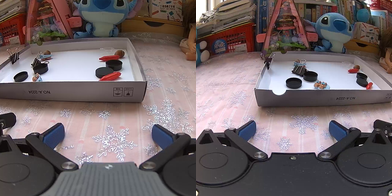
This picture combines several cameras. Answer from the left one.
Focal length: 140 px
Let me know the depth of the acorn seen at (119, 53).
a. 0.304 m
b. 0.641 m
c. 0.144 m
a
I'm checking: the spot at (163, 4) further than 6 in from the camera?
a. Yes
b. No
a
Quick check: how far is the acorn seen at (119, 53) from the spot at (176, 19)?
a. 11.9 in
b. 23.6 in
a
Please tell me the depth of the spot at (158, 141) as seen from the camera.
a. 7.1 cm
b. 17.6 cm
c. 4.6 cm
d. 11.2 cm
d
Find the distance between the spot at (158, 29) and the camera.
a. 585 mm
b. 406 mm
b
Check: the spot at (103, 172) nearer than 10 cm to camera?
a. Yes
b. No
a
